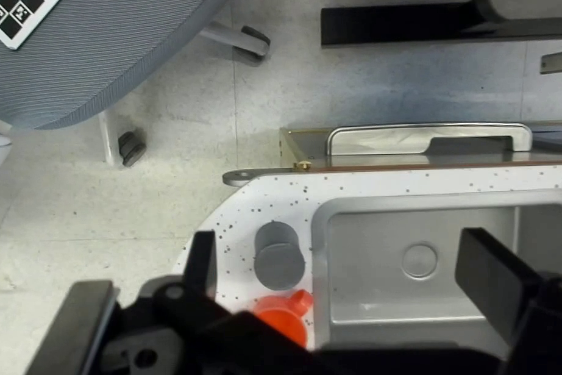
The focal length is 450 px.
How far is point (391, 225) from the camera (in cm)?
48.8
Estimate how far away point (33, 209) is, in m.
1.01
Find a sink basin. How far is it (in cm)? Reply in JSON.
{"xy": [392, 302], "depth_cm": 50.5}
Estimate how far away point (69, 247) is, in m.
1.02
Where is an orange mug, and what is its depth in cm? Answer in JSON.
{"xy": [281, 311], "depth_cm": 40.1}
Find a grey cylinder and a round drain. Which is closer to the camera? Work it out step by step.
Grey cylinder: pixel (278, 265), depth ≈ 36.6 cm
Round drain: pixel (419, 259), depth ≈ 49.7 cm
Compare the depths: 36.6 < 49.7
Closer: grey cylinder
